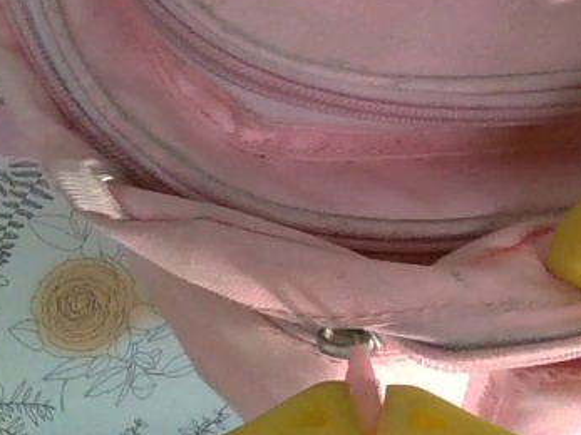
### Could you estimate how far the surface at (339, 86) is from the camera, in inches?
Estimated at 5.9 in.

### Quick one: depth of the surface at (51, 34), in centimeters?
It's roughly 14.7 cm from the lens.

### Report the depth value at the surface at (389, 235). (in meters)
0.147 m.

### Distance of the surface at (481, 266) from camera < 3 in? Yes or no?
No

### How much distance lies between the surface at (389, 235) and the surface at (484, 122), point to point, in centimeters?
4.0 cm or so.

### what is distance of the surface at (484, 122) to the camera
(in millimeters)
Somewhere near 160 mm.

